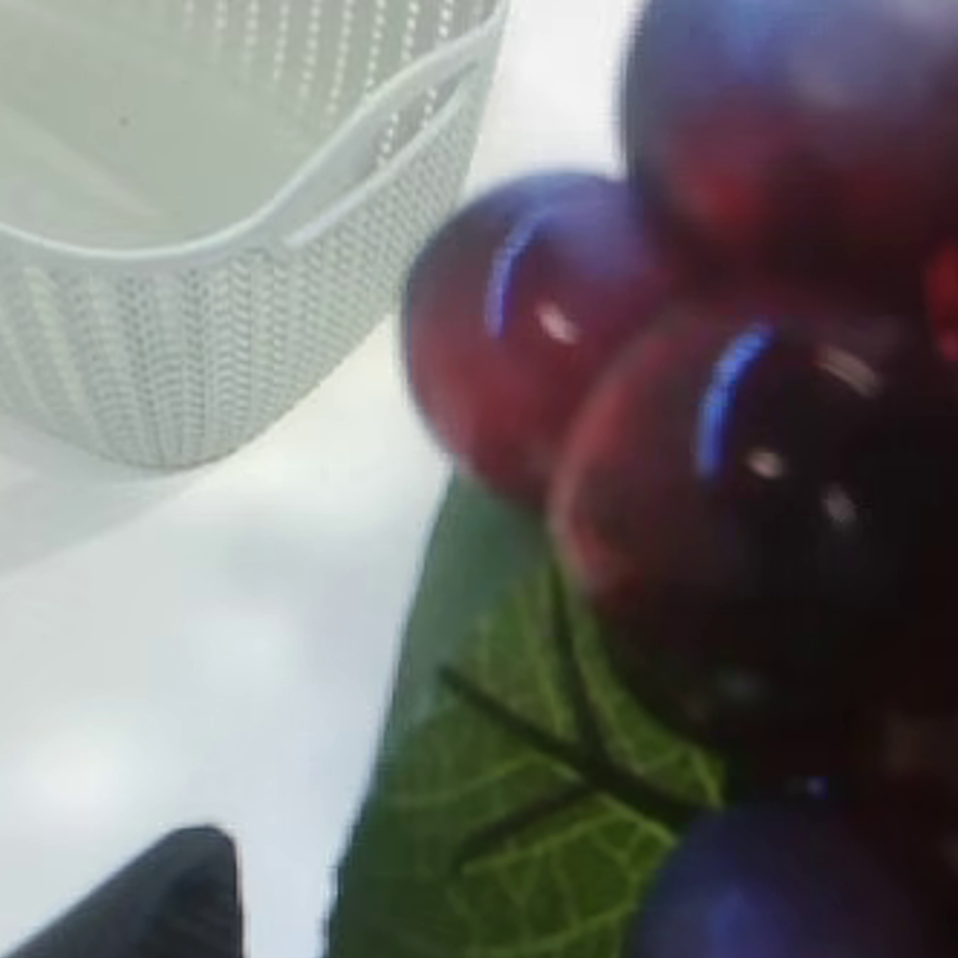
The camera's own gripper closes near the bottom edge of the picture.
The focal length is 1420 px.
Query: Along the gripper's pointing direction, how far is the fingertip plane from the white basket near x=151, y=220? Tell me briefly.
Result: 0.297 metres ahead.
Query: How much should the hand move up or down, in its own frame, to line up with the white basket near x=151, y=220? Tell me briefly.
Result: Go 0.015 metres up.
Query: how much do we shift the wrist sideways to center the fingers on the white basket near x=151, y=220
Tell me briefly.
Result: Maybe 0.140 metres to the left.
